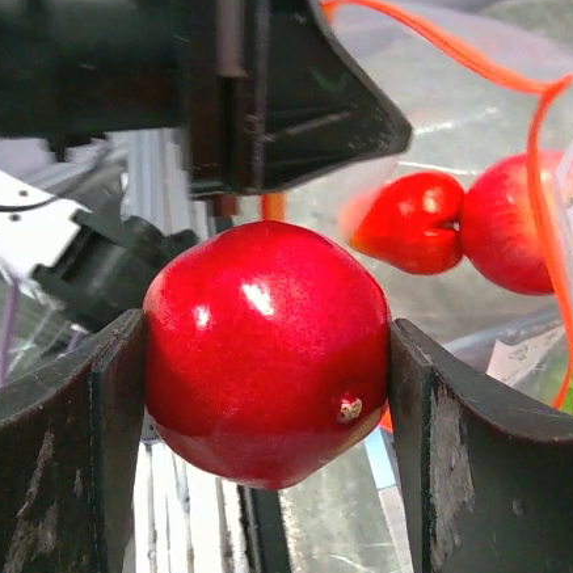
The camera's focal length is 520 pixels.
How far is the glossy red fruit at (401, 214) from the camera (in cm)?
31.1
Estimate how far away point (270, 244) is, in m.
0.130
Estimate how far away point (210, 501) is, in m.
0.389
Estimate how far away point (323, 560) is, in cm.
34.7
